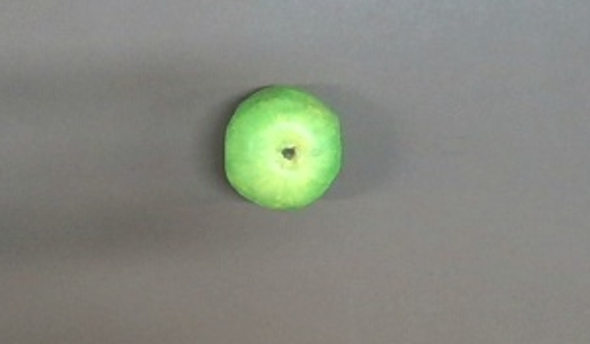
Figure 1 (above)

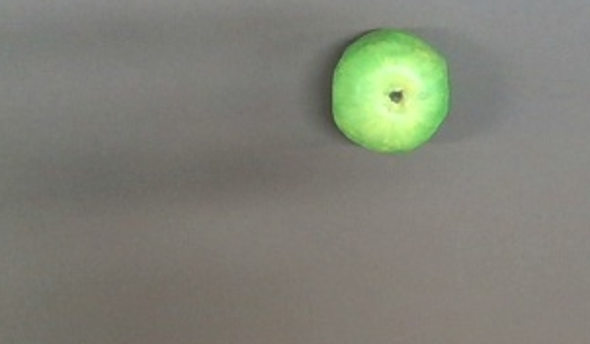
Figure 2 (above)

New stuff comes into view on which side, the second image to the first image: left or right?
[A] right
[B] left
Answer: [A]
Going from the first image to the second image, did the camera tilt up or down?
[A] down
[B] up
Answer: [A]
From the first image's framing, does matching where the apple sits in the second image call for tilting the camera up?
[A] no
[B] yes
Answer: [A]
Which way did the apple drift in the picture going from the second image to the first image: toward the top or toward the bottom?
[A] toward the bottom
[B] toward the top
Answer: [A]
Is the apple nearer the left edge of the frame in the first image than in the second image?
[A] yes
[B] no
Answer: [A]
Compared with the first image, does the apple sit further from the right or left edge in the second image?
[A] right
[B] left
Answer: [B]
